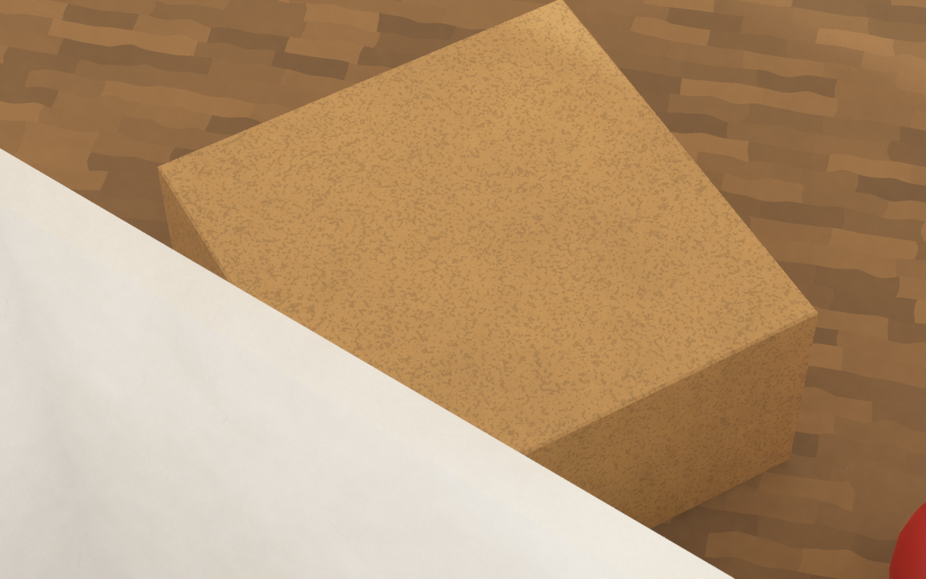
Looking at this photo, what's the depth of the box at pixel (519, 261)? Report lengths in centimeters. Reply in plain English. Answer: The distance between the camera and the box at pixel (519, 261) comes out to 65.7 cm.
For this image, determine the depth of the surface at (166, 481). Report lengths in centimeters. Reply in plain English. Answer: Looking through the camera, the surface at (166, 481) is about 54.5 cm away.
Work out how far the surface at (383, 446) is from the camera's viewpoint. Report lengths in centimeters. Reply in plain English. Answer: Seen from the camera, the surface at (383, 446) lies at a depth of 45.8 cm.
Distance, the box at pixel (519, 261) to the surface at (146, 48)? Report lengths in centimeters. Reply in plain English. Answer: Between the box at pixel (519, 261) and the surface at (146, 48), the distance is 22.3 cm.
Looking at this photo, would you say the surface at (782, 195) is nearer to the camera than the surface at (171, 561)? Answer: No.
